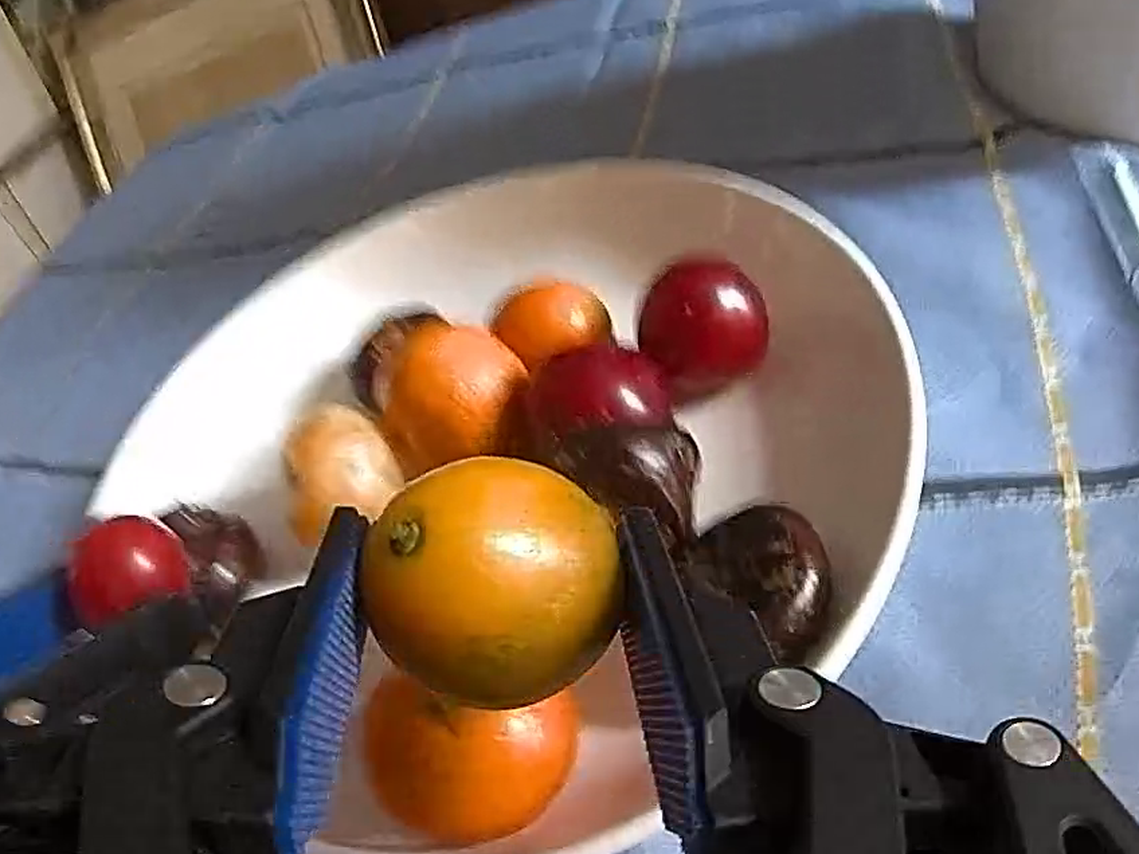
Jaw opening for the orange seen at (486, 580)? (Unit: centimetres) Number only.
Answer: 3.5
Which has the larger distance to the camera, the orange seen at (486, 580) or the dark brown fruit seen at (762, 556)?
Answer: dark brown fruit
